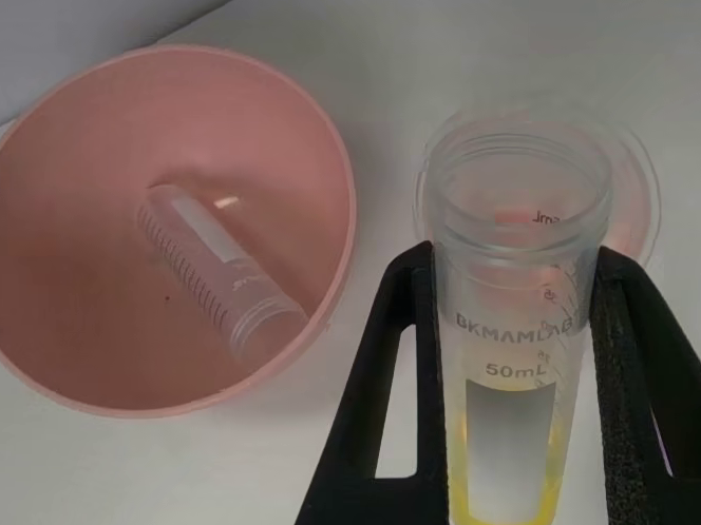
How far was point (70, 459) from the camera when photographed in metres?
0.33

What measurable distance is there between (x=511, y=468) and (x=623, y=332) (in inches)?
1.91

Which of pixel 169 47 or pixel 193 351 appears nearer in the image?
pixel 169 47

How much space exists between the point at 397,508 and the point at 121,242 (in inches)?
11.12

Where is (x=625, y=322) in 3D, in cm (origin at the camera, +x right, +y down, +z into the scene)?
(4.3, 0.9, 10.2)

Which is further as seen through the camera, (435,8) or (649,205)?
(435,8)

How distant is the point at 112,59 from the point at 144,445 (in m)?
0.17

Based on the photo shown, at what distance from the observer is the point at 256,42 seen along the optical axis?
38.0 cm

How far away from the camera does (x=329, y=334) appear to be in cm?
32.7

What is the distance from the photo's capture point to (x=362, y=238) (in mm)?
338

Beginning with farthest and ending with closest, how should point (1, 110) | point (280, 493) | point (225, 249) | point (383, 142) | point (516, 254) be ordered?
point (1, 110) > point (383, 142) > point (280, 493) > point (225, 249) > point (516, 254)

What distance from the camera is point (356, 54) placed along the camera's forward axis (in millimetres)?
368

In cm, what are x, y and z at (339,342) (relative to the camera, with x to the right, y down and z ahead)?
(-0.4, 3.8, 32.5)

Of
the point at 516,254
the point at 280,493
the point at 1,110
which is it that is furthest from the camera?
the point at 1,110

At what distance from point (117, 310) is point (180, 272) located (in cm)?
4.6

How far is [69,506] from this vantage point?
325mm

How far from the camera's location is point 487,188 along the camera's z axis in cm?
12.0

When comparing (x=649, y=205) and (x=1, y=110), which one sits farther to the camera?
(x=1, y=110)

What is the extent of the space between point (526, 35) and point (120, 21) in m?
0.21

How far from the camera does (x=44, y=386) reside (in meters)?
0.26

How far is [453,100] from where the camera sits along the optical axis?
0.35 metres

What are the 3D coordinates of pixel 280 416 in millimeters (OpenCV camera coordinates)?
(-31, 71, 320)

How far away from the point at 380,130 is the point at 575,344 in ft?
0.81
